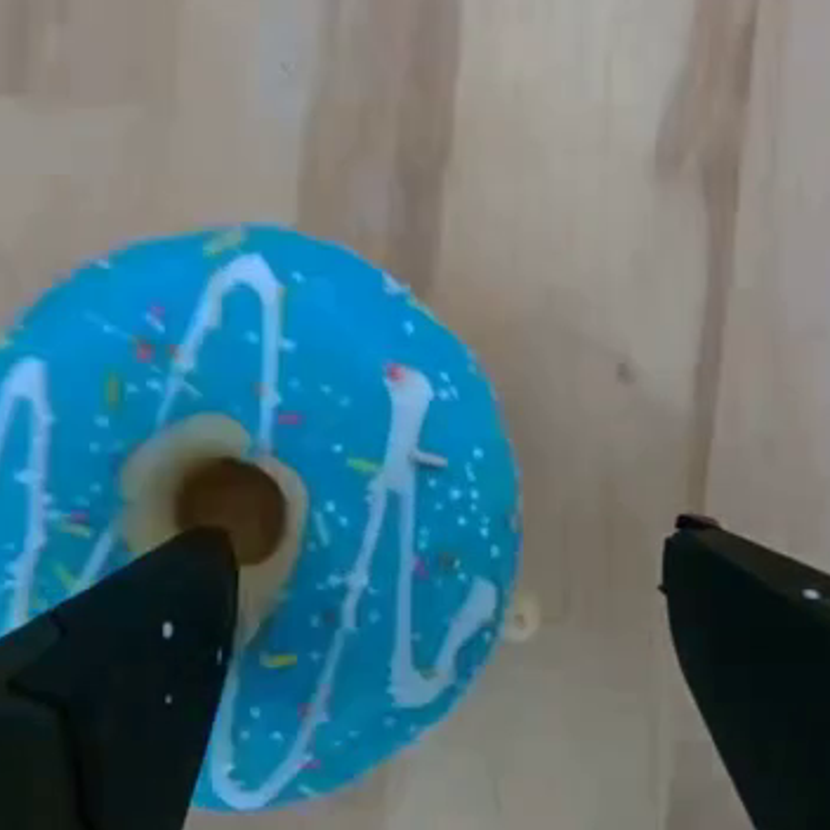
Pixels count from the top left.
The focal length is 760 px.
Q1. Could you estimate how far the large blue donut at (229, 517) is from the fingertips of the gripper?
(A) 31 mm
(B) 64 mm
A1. (A) 31 mm

